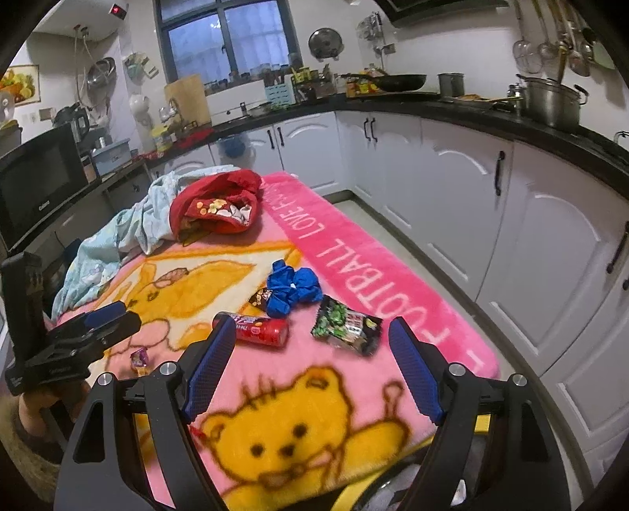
Question: Guess how far the spot at pixel column 114, row 316 is from the lens.
1: 21 cm
2: 11 cm
Answer: 1

Question: Does the spot at pixel column 354, row 208 fall at a range of less than 90 cm from the camera?
1: Yes
2: No
Answer: 2

Question: Given the spot at pixel column 495, row 272 and the spot at pixel column 330, row 442, return the one farther from the camera.
1: the spot at pixel column 495, row 272
2: the spot at pixel column 330, row 442
Answer: 1

Question: How much deeper does the spot at pixel column 376, row 236 sit in the image than the spot at pixel column 395, row 184?
1: 10 cm
2: 28 cm
3: 17 cm
4: 49 cm
Answer: 2

Question: I want to know how far the spot at pixel column 366, row 374 is from the camera.
1: 31 cm
2: 21 cm
3: 46 cm
4: 15 cm
Answer: 2

